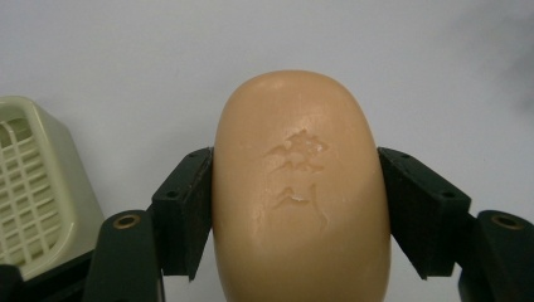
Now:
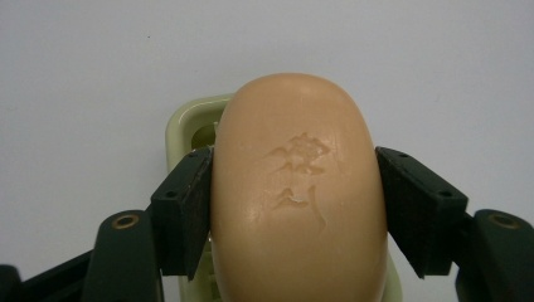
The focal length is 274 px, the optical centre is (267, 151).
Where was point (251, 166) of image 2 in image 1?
moved
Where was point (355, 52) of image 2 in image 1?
[107, 56]
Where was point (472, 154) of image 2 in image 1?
[199, 112]
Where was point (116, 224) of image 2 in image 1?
on the gripper
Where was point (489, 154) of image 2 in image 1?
[213, 108]
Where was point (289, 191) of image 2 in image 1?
moved
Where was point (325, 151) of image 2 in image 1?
moved
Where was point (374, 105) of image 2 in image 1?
[120, 95]
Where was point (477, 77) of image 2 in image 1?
[211, 50]
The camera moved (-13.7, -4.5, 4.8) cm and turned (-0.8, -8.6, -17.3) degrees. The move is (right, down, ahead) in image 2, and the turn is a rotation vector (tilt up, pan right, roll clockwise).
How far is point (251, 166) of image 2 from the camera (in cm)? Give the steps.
In image 1: it moved, so can't triangulate
Depth ≈ 8.0 cm
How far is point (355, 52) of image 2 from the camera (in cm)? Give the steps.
In image 1: (107, 56)
Lens distortion: small
Corrected for the turn = (107, 56) rotated by (0.8, 8.6, 17.3) degrees = (190, 23)
Disparity in x = 190 − 355 = -165 px
Pixels from centre = 190 − 267 = -77 px
Depth = (focal length × move right − pixels from centre × move ahead) ÷ disparity = (274 × (-13.7) − (-77) × 4.8) ÷ (-165) = (-3753.8 − (-369.6)) ÷ (-165) = -3384.2 ÷ (-165) = 20.5 cm
